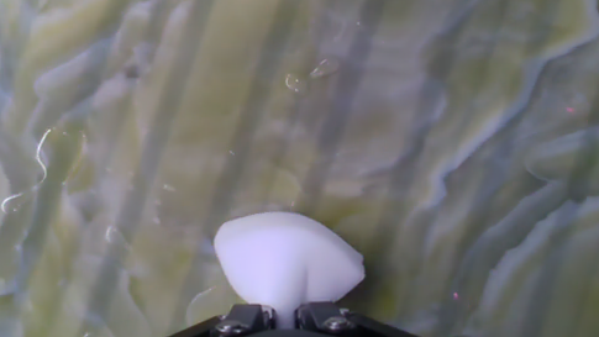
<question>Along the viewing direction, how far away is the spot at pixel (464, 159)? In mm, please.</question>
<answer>272 millimeters, roughly.</answer>
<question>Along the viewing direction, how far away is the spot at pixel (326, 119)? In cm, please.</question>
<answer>It's roughly 27.3 centimeters from the lens.</answer>
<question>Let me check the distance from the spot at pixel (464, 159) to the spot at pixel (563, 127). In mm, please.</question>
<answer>Somewhere around 50 millimeters.</answer>
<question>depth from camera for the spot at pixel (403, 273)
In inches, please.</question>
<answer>Depth: 10.7 inches.</answer>
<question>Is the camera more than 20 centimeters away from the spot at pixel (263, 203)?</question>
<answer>yes</answer>
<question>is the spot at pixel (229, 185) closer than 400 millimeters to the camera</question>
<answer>yes</answer>
